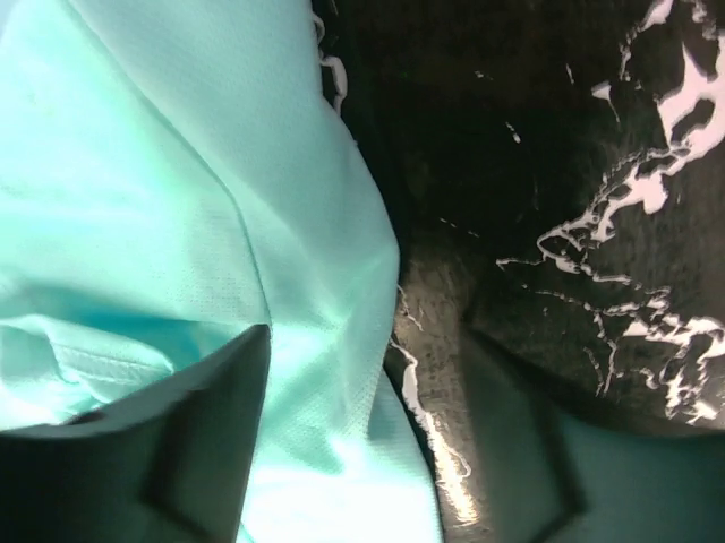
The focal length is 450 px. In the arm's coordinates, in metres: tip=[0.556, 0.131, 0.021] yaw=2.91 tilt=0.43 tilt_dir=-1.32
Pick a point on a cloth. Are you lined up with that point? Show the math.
Cloth: pixel (189, 200)
Where the gripper would land: (361, 334)
Gap right in the picture: about -0.050 m
Gap up in the picture: about 0.046 m
Picture right, in the arm's axes = (cos(yaw), sin(yaw)) = (cos(2.91), sin(2.91)) = (-0.973, 0.230)
Picture up, in the arm's axes = (-sin(yaw), cos(yaw)) = (-0.230, -0.973)
Move = gap right * picture right + gap up * picture up = -0.050 * (-0.973, 0.230) + 0.046 * (-0.230, -0.973) = (0.038, -0.056) m
New position = tip + move = (0.556, 0.131) + (0.038, -0.056) = (0.594, 0.075) m
Distance to move = sqrt(0.038^2 + (-0.056)^2) = 0.068 m
Lined up (within 0.02 m)? 0.068 >= 0.02, so no
